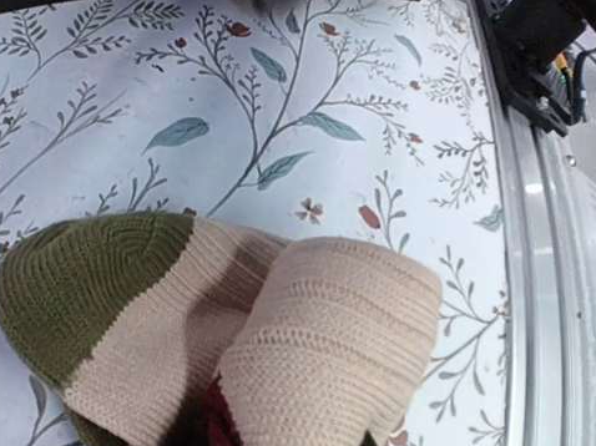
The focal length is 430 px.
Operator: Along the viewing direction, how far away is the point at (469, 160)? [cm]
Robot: 20.9 centimetres
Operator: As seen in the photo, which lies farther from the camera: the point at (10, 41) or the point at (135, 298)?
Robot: the point at (10, 41)
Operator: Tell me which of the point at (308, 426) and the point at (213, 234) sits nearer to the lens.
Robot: the point at (308, 426)
